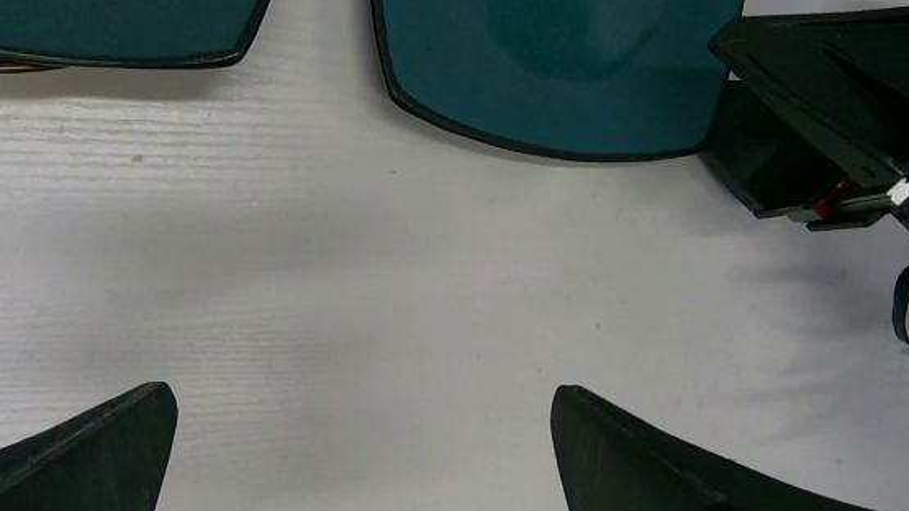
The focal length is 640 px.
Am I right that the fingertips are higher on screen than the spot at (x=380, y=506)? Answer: yes
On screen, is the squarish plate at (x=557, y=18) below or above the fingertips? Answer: above
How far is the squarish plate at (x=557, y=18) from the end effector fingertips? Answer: 20.0 cm
